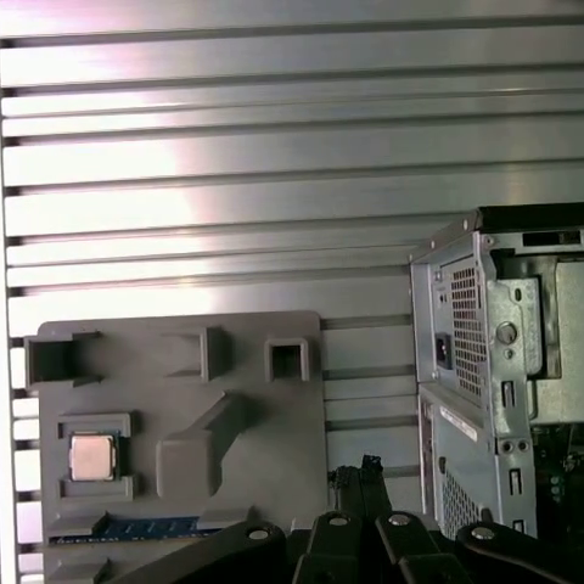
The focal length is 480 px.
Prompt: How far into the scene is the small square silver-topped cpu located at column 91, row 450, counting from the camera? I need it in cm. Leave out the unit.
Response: 35.4

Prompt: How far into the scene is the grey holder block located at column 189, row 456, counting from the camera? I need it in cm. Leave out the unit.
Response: 23.2

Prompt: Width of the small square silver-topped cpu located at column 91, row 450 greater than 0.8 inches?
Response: yes

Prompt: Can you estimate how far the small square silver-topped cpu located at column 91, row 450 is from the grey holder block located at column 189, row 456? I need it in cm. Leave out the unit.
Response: 16.7

